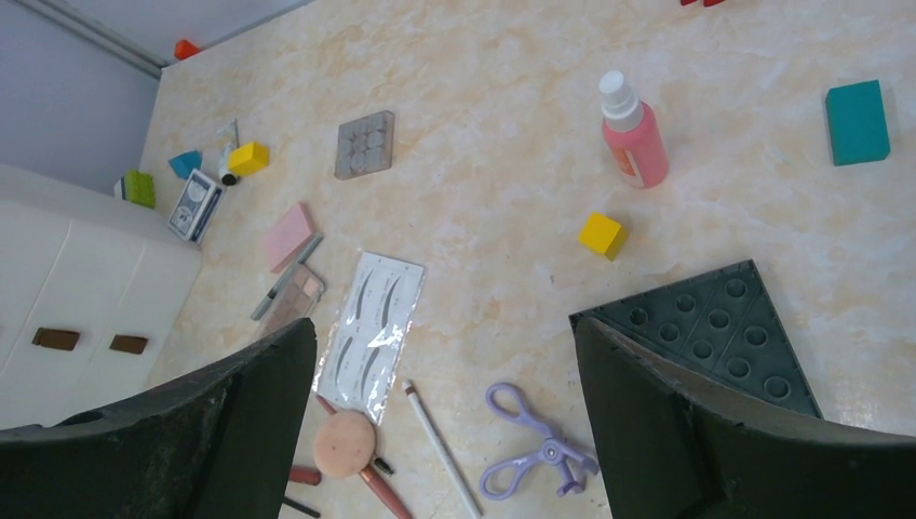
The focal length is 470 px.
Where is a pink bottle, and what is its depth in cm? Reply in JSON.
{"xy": [631, 127], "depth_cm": 28.1}
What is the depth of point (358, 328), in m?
0.466
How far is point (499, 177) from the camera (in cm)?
42.7
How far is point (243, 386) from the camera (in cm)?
9.5
